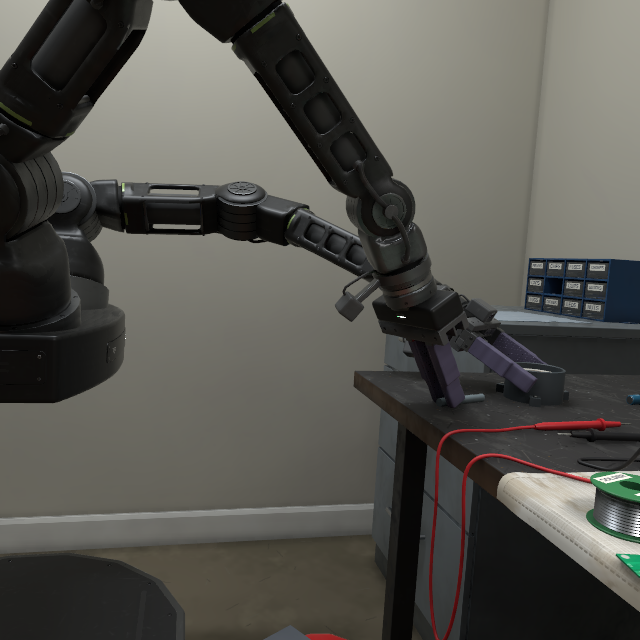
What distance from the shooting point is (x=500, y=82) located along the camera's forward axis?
1834 millimetres

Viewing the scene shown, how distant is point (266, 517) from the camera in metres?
1.803

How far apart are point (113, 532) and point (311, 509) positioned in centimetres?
59.8

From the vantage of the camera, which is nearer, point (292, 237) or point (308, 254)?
point (292, 237)

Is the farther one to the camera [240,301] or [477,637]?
[240,301]

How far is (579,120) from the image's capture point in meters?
1.679

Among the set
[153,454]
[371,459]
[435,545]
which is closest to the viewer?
[435,545]

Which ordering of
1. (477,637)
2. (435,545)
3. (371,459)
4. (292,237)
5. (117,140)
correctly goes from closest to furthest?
(292,237) → (477,637) → (435,545) → (117,140) → (371,459)

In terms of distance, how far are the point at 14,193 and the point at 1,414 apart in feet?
4.003

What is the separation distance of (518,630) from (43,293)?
1.120 meters

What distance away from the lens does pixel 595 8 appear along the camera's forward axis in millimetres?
1629

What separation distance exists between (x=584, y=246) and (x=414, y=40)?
80.0 cm

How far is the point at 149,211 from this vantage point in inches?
40.88

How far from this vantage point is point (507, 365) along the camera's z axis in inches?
31.01

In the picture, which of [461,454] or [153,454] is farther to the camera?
[153,454]

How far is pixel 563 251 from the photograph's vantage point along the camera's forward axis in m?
1.728

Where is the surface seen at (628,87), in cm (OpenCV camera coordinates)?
(79.9, -60.2, 149.5)

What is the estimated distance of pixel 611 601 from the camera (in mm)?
1236

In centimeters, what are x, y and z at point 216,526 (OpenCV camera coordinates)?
(-31.7, 63.3, 177.0)

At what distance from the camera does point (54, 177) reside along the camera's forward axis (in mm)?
667

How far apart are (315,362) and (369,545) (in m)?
0.601

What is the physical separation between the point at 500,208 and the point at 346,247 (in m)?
1.093

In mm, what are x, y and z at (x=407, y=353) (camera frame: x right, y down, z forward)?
(138, 53, 908)
